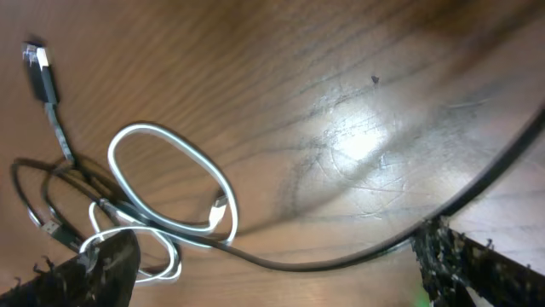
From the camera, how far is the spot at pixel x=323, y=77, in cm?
12.1 cm.
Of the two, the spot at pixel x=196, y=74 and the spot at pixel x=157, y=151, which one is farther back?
The spot at pixel x=157, y=151.
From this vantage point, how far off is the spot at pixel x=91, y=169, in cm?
22.2 cm.
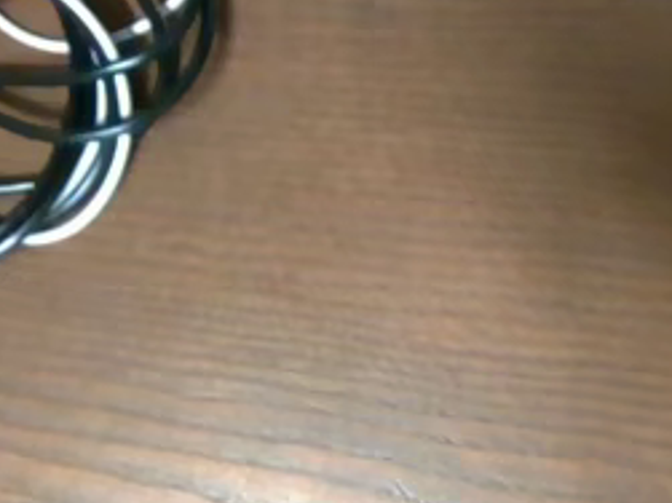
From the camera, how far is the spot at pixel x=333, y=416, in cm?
25.4 cm.
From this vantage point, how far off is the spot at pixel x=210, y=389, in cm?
26.2 cm.
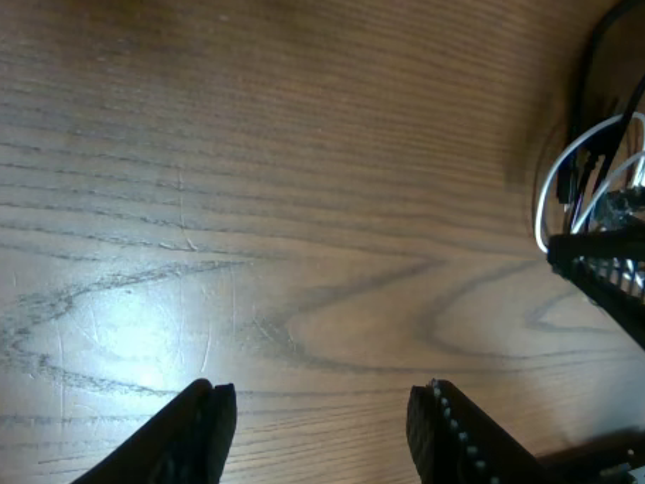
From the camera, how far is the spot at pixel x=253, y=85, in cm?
18.2 cm.
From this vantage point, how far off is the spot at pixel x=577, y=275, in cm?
20.8 cm.
